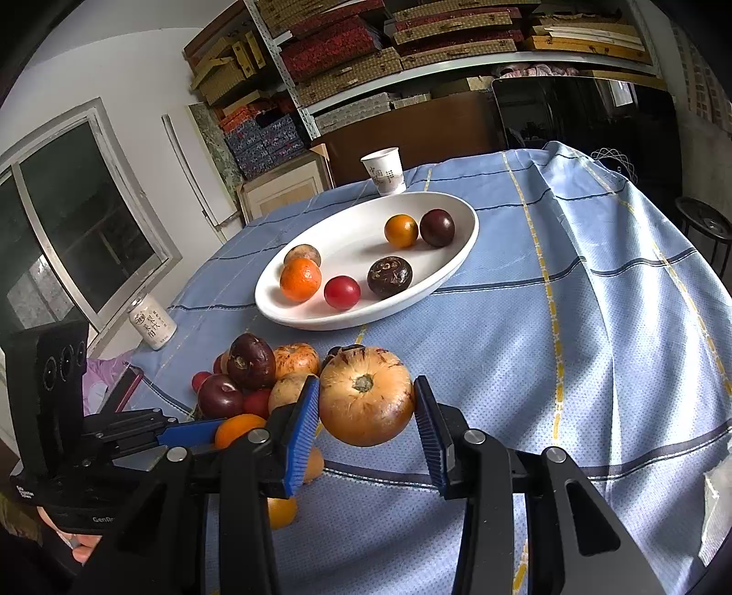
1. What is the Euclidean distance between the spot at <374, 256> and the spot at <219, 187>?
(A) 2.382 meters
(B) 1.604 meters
(B)
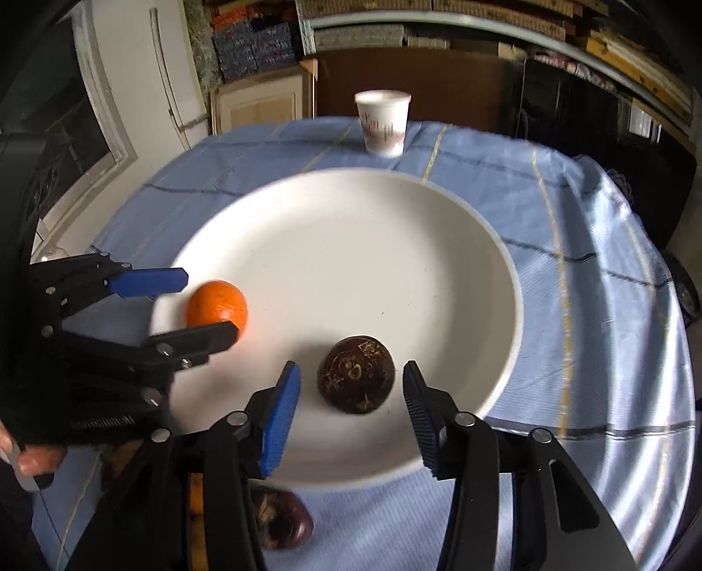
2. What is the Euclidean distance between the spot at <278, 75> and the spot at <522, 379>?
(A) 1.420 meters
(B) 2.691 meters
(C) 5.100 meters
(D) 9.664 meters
(A)
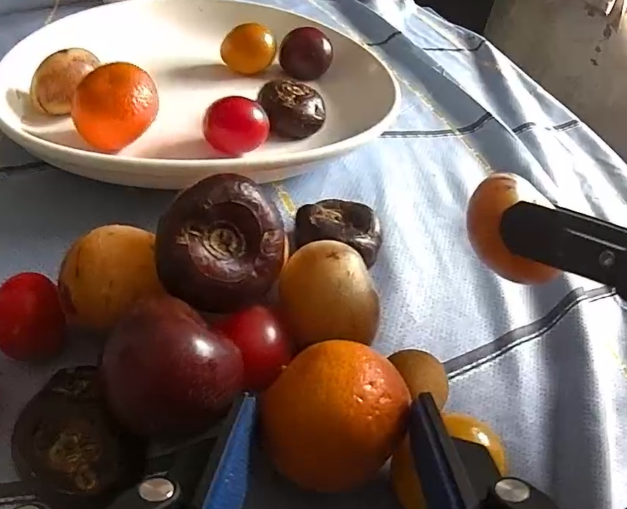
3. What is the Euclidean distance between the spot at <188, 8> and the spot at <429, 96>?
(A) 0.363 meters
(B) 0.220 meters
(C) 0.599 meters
(B)
